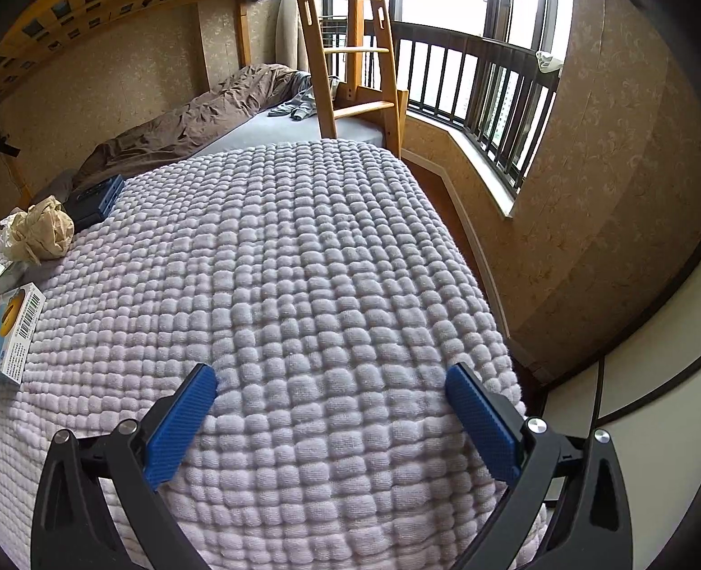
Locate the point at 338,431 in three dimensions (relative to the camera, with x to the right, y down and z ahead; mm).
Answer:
(-4, 53, 91)

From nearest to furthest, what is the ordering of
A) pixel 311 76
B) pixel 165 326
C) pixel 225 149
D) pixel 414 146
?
1. pixel 165 326
2. pixel 311 76
3. pixel 225 149
4. pixel 414 146

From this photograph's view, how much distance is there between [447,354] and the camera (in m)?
0.11

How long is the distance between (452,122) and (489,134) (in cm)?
32.4

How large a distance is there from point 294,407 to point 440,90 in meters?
1.91

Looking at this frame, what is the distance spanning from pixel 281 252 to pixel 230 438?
9.3 centimetres

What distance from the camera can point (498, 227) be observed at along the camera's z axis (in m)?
1.06

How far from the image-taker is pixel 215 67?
141.8 centimetres

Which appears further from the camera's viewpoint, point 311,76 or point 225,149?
point 225,149

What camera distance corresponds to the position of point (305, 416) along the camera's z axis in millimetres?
94

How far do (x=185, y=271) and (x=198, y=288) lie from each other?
0.02 meters

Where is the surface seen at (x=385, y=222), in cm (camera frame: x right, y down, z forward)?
(2.0, -3.6, 15.8)

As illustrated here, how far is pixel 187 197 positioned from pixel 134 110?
84.55 inches

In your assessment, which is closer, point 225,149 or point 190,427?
point 190,427

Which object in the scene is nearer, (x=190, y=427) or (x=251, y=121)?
(x=190, y=427)

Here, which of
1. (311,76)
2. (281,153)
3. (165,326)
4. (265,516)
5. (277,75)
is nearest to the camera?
(265,516)

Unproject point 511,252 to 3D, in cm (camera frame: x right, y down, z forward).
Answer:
(63.2, -12.8, 96.1)

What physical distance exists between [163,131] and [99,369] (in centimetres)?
160.1

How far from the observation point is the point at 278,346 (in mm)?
111

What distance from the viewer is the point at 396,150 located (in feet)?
3.95

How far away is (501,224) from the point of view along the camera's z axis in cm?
103.2

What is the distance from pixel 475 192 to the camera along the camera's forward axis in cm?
123.6

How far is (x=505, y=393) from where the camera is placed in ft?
0.33
